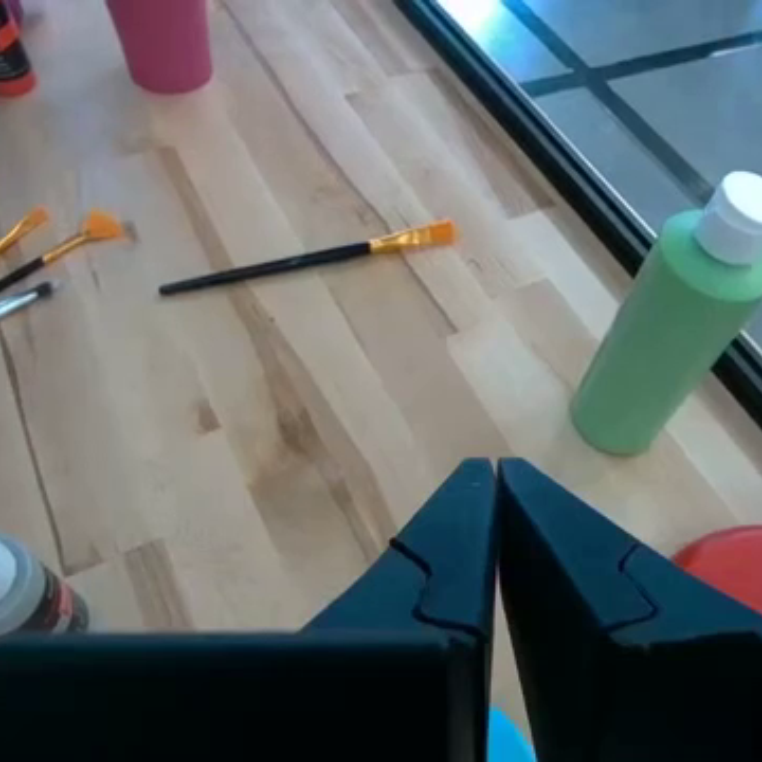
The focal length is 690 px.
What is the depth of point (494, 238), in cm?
45.5
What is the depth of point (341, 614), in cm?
6.2
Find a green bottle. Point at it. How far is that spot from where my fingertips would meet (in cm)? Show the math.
Where the fingertips would meet: at (510, 494), depth ≈ 10.9 cm
Green bottle: at (708, 271), depth ≈ 26.7 cm
Ahead = object depth − fingertip depth = 26.7 − 10.9 = 15.8 cm
Right of the fingertips ≈ 9.2 cm
Down from the fingertips ≈ -5.9 cm
Straight-line distance = √(ahead² + right² + down²) = √(15.8² + 9.2² + (-5.9)²) = 19.2 cm
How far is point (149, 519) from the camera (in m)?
0.33
